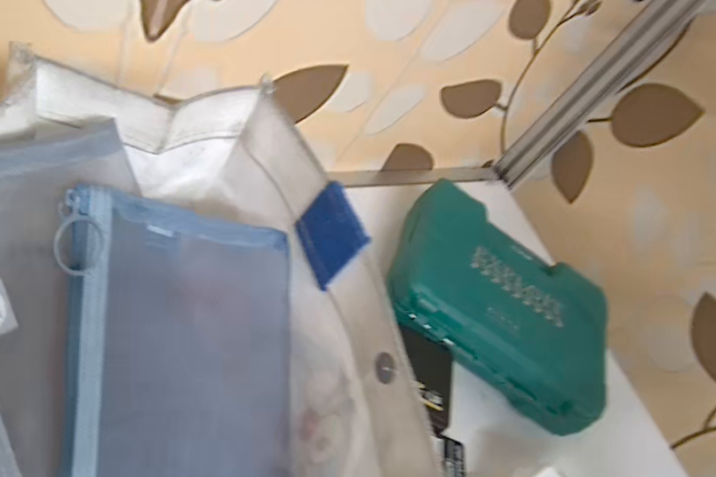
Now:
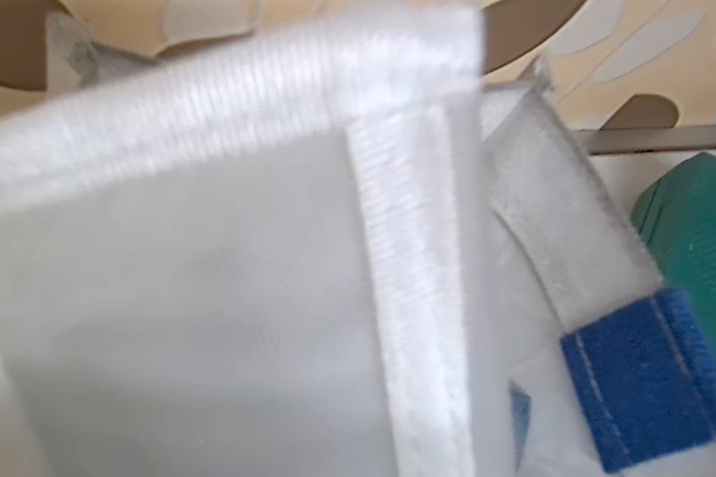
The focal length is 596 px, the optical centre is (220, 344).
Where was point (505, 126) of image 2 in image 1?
[253, 112]
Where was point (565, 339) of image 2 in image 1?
[296, 223]
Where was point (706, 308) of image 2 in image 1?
[450, 275]
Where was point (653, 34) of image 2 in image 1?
[396, 99]
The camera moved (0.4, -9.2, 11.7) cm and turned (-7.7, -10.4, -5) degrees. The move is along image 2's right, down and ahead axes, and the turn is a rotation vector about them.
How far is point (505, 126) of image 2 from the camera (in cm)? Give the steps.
In image 1: (253, 112)
Lens distortion: small, but non-square pixels can throw off triangulation
Depth by eye: about 16.9 cm
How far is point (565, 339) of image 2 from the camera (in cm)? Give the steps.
In image 1: (296, 223)
Lens distortion: small, but non-square pixels can throw off triangulation
Depth by eye: about 17.2 cm
